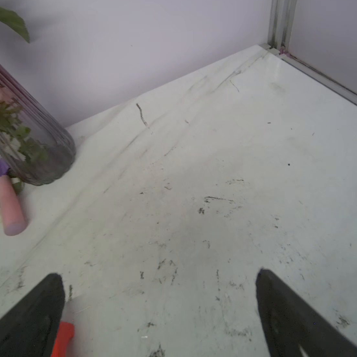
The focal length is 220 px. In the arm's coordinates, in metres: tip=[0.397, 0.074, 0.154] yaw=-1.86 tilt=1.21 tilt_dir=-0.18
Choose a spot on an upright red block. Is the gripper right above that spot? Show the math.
Upright red block: at (63, 339)
Spot straight below the gripper: (199, 324)
Error right in the image ~ -0.127 m
Error up in the image ~ -0.008 m
Image right, in the arm's axes = (cos(yaw), sin(yaw)) = (cos(-1.86), sin(-1.86)) = (-0.285, -0.958)
Image up, in the arm's axes = (-sin(yaw), cos(yaw)) = (0.958, -0.285)
Move = error right * image right + error up * image up = -0.127 * (-0.285, -0.958) + (-0.008) * (0.958, -0.285) = (0.029, 0.124) m
New position = tip + move = (0.397, 0.074) + (0.029, 0.124) = (0.426, 0.198) m
Distance to move = sqrt(0.029**2 + 0.124**2) = 0.127 m
Lined up (within 0.02 m)? 0.127 >= 0.02, so no
